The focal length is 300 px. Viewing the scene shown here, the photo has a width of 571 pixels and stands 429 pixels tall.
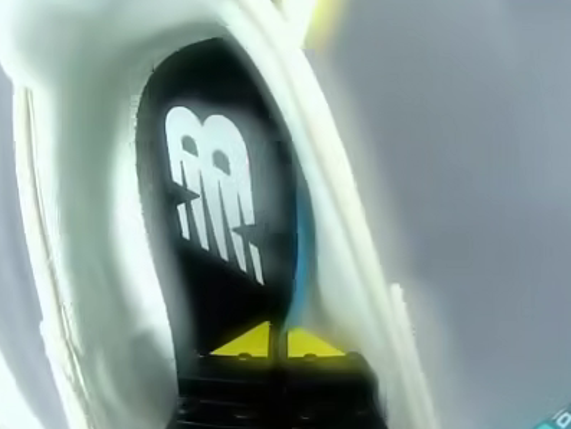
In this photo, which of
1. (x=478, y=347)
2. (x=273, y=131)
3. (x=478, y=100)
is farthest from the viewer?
(x=478, y=347)

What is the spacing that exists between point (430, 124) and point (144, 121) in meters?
0.132

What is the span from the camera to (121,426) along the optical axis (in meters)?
0.145

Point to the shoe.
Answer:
[76,9]

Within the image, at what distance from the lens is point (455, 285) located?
14.6 centimetres

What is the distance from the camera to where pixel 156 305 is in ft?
0.419

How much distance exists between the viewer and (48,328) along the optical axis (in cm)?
13.5

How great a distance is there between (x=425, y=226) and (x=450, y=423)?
6.45 inches

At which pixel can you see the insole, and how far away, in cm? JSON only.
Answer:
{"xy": [213, 186], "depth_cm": 11.5}

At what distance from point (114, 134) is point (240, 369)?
11.0 centimetres

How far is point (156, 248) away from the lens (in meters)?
0.124

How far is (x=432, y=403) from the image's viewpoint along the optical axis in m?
0.158

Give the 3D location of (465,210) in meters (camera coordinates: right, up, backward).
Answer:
(0.094, 0.002, -0.140)

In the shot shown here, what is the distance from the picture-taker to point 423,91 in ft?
0.427

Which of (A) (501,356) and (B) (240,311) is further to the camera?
(A) (501,356)

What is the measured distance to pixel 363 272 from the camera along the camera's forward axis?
0.092 meters

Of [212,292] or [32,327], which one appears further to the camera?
[32,327]

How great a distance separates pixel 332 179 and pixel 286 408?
0.216ft

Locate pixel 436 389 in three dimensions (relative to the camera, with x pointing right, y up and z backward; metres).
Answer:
(0.099, -0.114, -0.156)
